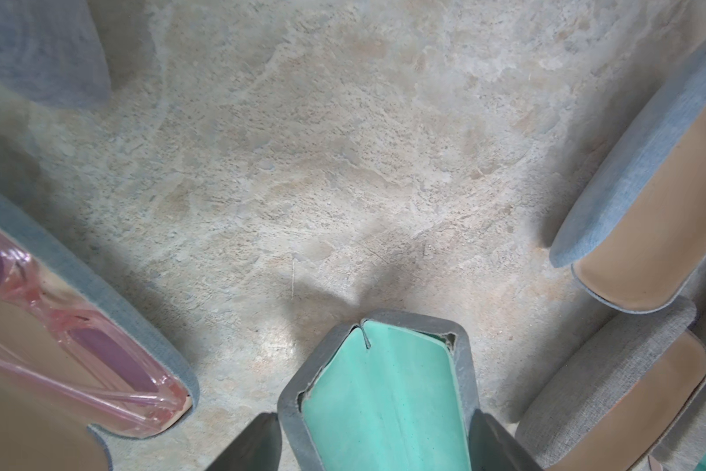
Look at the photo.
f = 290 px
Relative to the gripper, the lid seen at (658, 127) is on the right.
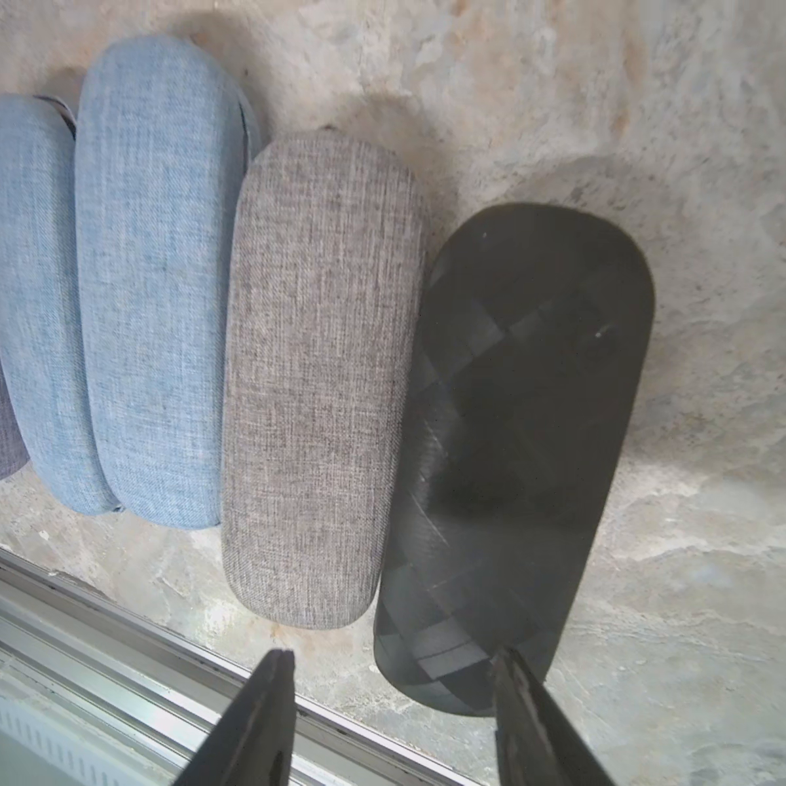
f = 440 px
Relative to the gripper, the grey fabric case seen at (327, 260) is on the left.
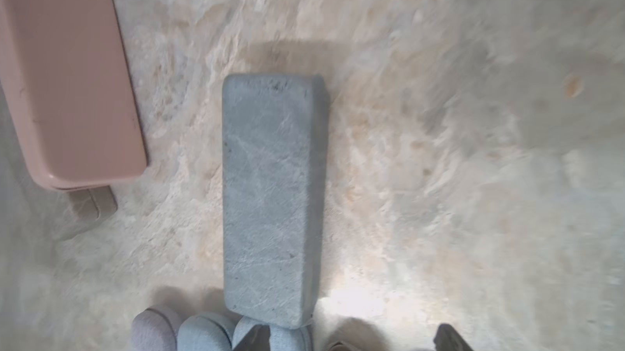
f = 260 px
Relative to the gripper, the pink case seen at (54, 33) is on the left.
